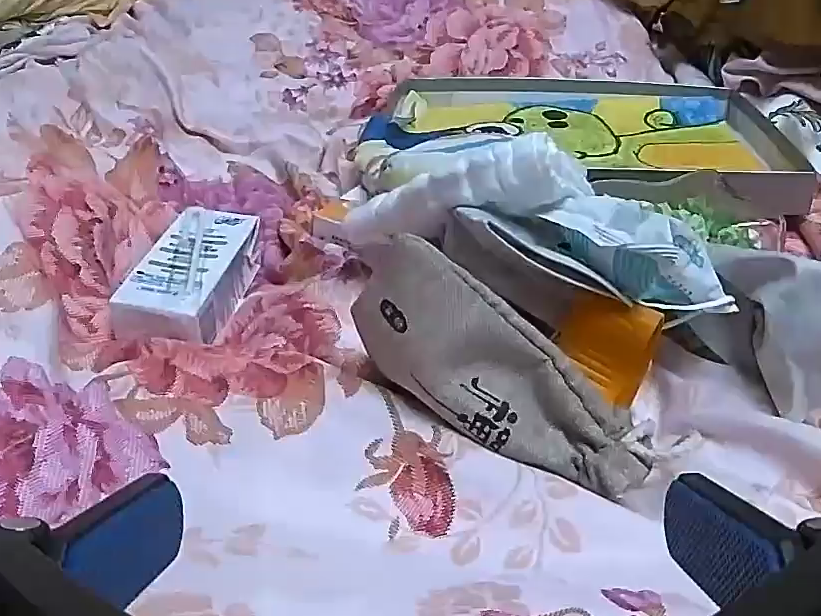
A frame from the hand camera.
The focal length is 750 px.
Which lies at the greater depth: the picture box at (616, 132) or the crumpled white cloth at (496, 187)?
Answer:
The picture box is further away.
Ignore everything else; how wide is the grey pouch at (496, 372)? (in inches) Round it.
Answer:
My estimate is 2 inches.
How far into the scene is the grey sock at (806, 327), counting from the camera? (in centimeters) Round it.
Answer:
Roughly 34 centimeters from the viewpoint.
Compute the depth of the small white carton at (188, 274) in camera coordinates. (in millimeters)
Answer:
The depth is 394 millimeters.
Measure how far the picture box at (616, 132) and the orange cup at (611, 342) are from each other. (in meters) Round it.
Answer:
Approximately 0.40 meters.
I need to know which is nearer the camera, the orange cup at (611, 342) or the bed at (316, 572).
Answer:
The bed is nearer.
